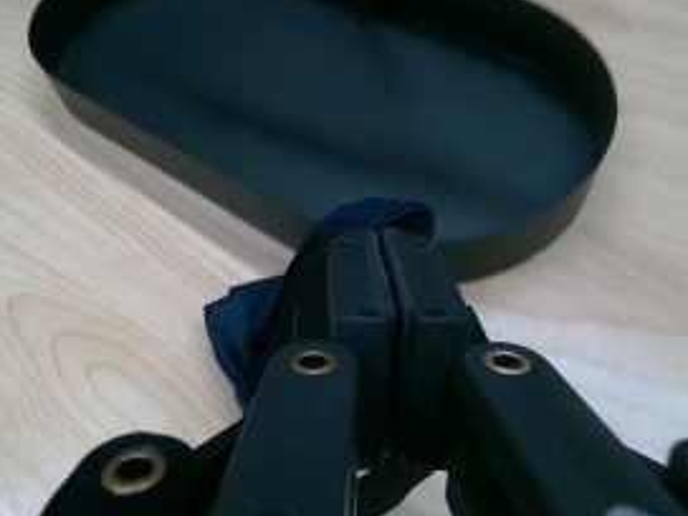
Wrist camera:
- What is the direct line distance between point (74, 34) and point (565, 362)?
A) 18 inches
B) 27 inches
C) 40 inches
D) 12 inches
- D)
- Can you tell how far point (135, 335) is from the camera?
A) 8 inches
B) 4 inches
C) 17 inches
- A)
- How long would a straight line from point (572, 135) to point (484, 461) be?
A) 5 inches
B) 8 inches
C) 3 inches
D) 12 inches
- B)
- depth from camera for point (486, 461)
A) 3 inches
B) 4 inches
C) 7 inches
- A)
- Looking at this photo, what's the depth of point (74, 34)?
A) 12 inches
B) 19 inches
- A)
